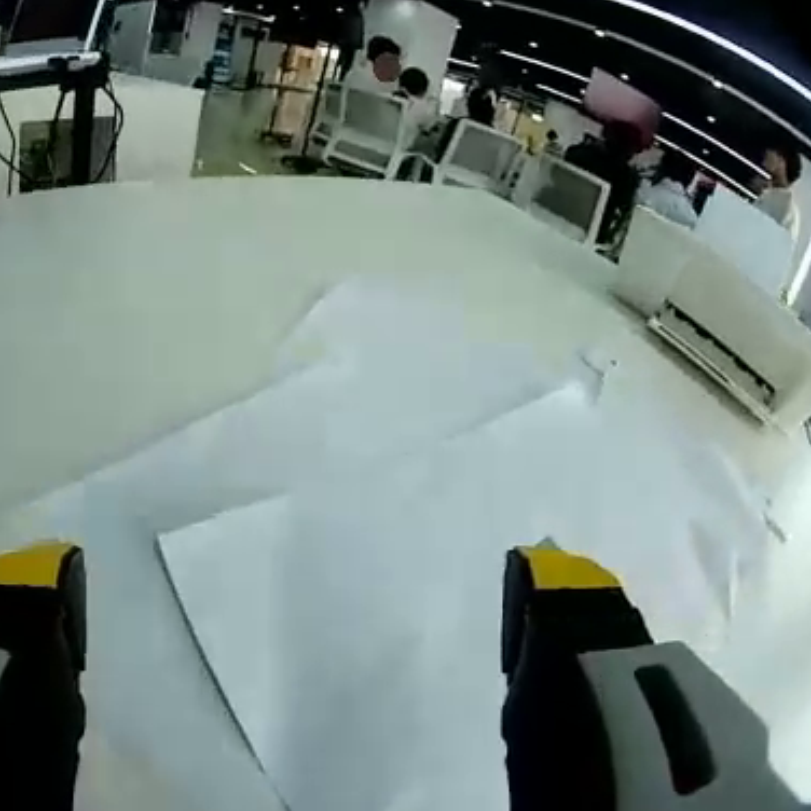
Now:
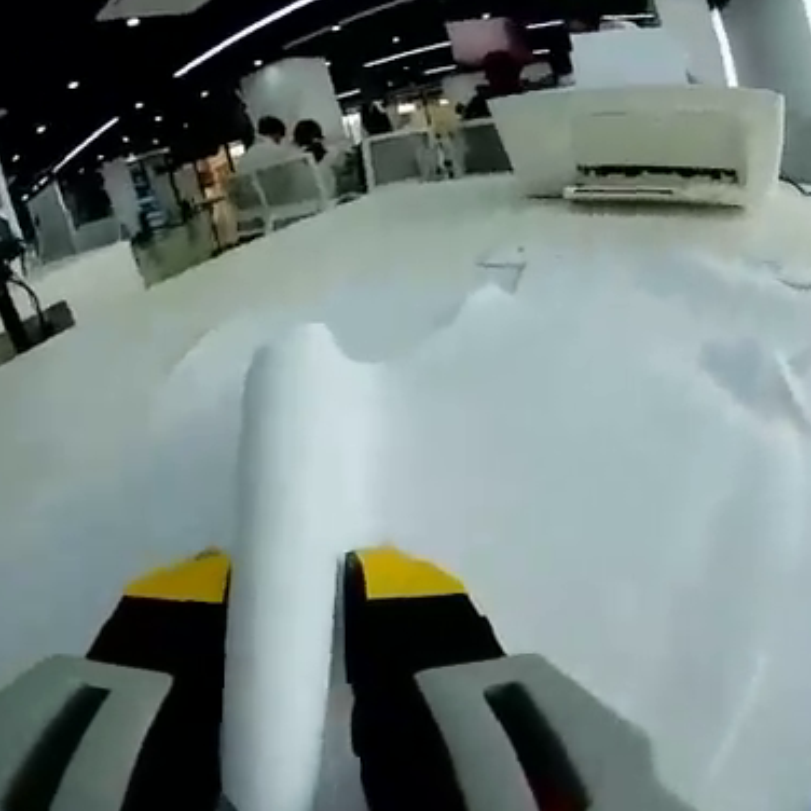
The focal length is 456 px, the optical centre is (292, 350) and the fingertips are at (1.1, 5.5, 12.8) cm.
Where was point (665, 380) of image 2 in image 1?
[662, 533]
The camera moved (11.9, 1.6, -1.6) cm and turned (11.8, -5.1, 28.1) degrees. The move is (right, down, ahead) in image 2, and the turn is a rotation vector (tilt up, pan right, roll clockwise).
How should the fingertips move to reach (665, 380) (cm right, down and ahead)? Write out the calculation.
Same point in image 1: (662, 533)
Lens distortion: too large to triangulate
Depth ~ 14.5 cm
Right of the camera ~ 15.8 cm
Down from the camera ~ 1.3 cm
Offset = (right, down, depth) - fingertips = (15.8, 1.3, 14.5) - (1.1, 5.5, 12.8) = (14.7, -4.2, 1.7) cm
Would closing now pinch that exact spot? no
